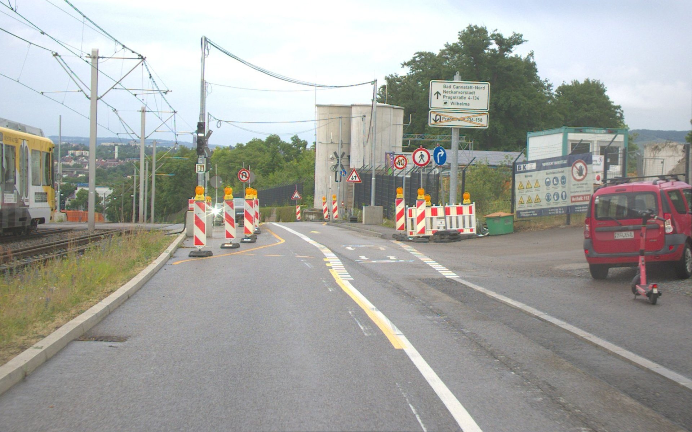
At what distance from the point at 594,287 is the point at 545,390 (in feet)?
36.1

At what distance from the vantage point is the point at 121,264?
21.7m

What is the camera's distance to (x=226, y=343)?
12754 mm

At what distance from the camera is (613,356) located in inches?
469

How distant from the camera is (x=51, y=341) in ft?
38.9

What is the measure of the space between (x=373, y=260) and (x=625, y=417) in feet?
65.5

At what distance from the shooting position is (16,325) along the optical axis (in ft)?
41.6

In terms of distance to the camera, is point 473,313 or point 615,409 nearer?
point 615,409

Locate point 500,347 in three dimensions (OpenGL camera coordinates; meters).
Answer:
(1.61, -1.40, -12.73)

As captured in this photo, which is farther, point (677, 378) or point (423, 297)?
point (423, 297)

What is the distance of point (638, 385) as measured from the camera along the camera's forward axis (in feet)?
33.4

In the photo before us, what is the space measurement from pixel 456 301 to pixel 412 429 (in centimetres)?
982

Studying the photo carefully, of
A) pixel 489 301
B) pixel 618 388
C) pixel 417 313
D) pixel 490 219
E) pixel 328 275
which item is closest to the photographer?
pixel 618 388

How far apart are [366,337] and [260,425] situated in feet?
17.7

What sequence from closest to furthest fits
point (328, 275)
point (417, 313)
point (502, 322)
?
point (502, 322) < point (417, 313) < point (328, 275)

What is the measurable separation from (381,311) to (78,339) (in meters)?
5.18

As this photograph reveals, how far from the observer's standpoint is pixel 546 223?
3799cm

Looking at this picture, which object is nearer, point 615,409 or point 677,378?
point 615,409

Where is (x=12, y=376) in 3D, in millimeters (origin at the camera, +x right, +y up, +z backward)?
(-2589, -1277, -9645)

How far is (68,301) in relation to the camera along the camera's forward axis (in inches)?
607

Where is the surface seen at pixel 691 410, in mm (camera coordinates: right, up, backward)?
(2531, -1442, -8994)

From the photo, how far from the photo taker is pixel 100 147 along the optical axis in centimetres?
5097

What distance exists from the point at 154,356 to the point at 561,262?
54.7 ft
